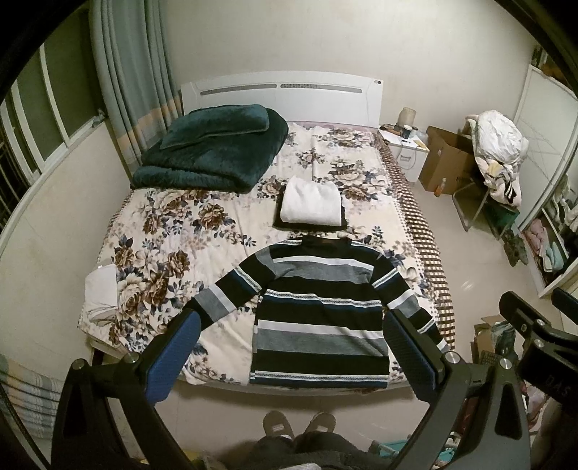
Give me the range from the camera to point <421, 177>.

approximately 182.9 centimeters

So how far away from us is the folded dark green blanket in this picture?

approximately 105.7 centimeters

